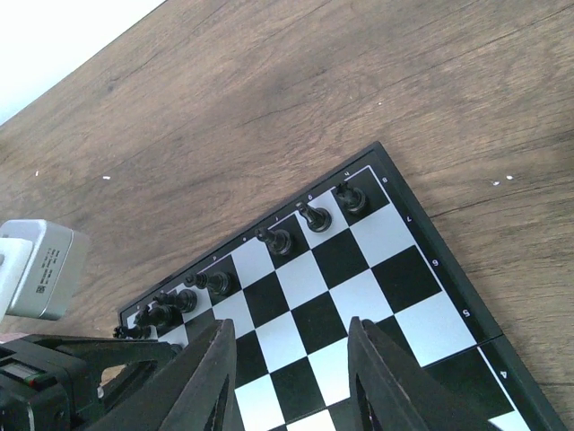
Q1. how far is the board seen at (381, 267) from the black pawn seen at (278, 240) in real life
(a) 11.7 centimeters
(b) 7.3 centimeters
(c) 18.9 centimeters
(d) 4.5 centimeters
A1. (b) 7.3 centimeters

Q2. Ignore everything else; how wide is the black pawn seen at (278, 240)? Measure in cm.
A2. 1.7 centimeters

